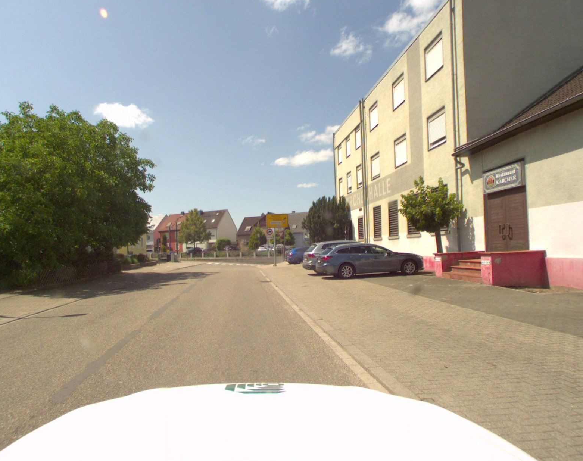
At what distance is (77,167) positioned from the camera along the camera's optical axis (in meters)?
17.0

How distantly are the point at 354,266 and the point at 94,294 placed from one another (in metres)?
10.9

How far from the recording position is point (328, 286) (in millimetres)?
13181

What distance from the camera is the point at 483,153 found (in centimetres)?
1442

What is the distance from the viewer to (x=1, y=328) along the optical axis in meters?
7.35

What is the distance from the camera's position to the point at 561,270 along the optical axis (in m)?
11.2

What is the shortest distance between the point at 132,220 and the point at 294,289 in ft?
42.3

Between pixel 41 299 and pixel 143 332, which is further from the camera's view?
pixel 41 299

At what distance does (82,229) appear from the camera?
1782cm

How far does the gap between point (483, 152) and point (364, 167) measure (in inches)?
493

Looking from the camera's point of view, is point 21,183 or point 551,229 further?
point 21,183

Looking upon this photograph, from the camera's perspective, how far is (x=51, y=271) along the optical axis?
604 inches

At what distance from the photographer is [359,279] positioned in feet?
50.1

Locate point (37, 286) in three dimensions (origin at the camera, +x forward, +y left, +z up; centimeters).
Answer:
(1423, 1089, -235)

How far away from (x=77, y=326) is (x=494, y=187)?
13.8 m

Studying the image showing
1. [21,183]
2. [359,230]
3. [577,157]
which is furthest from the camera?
[359,230]

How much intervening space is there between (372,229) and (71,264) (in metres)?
18.6

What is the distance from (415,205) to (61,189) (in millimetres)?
15183

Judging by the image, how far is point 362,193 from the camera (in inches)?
1072

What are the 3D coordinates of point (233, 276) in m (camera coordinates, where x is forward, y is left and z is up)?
(19.78, 3.28, -2.51)

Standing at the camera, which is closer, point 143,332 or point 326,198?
point 143,332

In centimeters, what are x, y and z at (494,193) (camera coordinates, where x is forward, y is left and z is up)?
(1398, -713, 127)

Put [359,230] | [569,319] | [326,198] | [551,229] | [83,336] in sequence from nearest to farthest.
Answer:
[83,336] → [569,319] → [551,229] → [359,230] → [326,198]
